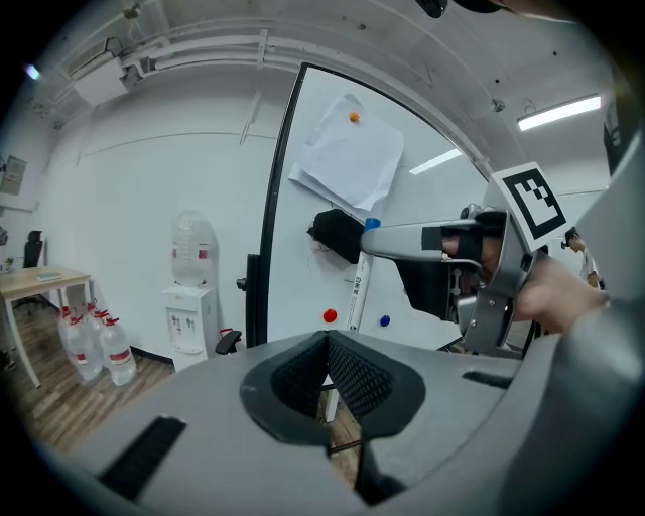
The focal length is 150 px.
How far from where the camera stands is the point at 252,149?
1.069m

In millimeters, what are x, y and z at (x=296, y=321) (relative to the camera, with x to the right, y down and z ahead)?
(-54, 131, 288)

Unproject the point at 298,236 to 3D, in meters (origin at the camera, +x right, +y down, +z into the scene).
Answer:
(-0.047, -0.038, 0.283)

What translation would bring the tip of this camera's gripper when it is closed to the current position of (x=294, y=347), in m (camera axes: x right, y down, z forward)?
(-0.025, -0.001, -0.030)

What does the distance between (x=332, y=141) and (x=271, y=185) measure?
0.169 metres

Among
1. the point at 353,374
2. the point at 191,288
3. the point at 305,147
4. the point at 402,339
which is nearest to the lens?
the point at 353,374

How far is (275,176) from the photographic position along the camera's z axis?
0.263 metres

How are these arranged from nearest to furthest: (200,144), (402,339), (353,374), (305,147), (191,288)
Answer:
(353,374) < (305,147) < (402,339) < (191,288) < (200,144)

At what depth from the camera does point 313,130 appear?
0.909 ft

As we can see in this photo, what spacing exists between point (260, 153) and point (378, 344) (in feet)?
4.863

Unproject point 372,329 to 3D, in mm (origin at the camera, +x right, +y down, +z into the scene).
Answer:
(119, 177, 342)

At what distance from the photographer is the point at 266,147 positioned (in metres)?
1.103

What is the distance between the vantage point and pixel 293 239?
0.920 feet

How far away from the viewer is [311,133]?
275 millimetres

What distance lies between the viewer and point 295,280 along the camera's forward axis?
11.21 inches

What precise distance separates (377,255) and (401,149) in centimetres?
37.9

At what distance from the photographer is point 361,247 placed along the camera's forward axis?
0.508 feet

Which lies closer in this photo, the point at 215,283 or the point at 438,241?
the point at 438,241

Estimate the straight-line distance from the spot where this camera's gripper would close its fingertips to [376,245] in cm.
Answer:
8.1

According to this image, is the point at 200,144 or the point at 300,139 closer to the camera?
the point at 300,139

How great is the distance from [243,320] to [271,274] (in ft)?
3.600

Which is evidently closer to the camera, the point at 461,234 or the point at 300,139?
the point at 461,234

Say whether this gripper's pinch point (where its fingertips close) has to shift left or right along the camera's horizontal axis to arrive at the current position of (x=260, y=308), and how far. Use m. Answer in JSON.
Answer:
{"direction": "left", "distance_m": 0.126}

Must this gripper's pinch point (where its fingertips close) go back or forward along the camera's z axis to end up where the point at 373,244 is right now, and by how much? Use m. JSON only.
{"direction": "forward", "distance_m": 0.030}

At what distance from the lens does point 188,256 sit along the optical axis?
79.3cm

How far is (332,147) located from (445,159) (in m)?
0.501

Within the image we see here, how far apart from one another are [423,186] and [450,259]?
413mm
